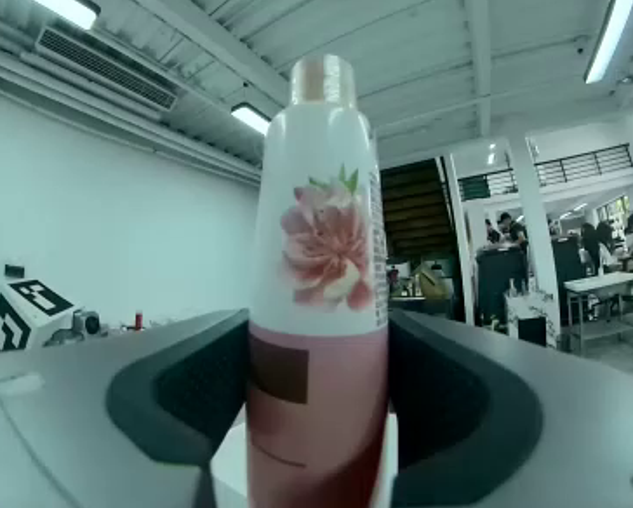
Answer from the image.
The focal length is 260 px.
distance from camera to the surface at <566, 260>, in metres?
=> approx. 2.43 m
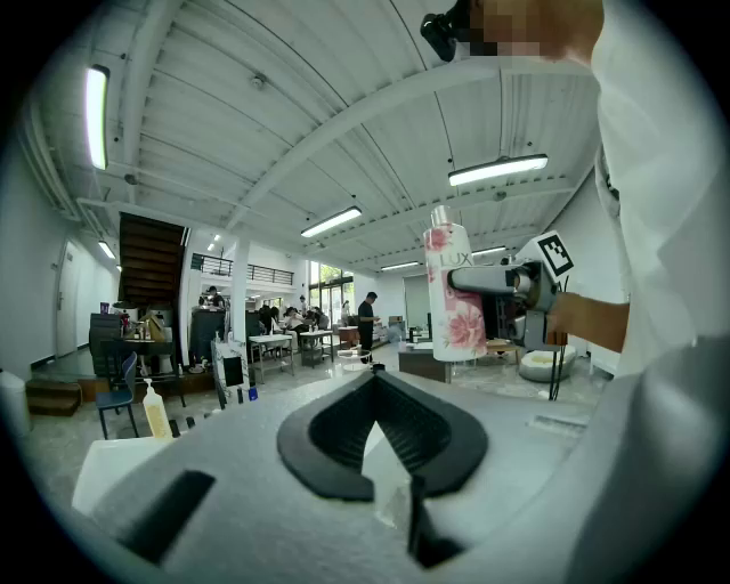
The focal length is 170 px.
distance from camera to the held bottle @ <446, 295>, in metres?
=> approx. 0.20 m
